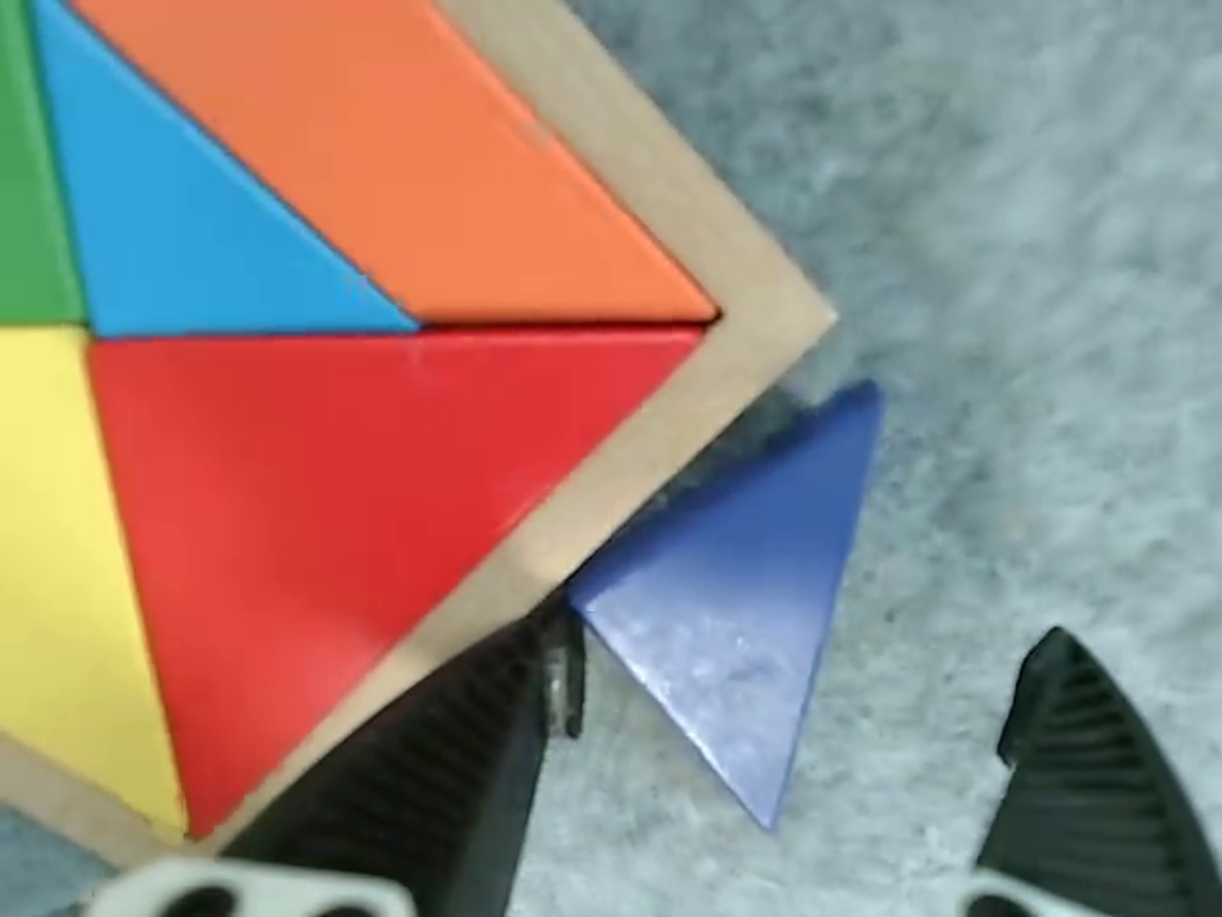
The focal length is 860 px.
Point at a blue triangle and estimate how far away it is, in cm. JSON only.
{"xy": [188, 249], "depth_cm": 9.1}
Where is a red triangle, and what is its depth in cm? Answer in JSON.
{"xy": [316, 486], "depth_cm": 9.9}
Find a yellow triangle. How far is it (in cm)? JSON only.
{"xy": [79, 688], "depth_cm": 10.7}
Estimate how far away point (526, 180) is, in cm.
9.1
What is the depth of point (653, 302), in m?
0.095
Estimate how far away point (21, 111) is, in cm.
8.5
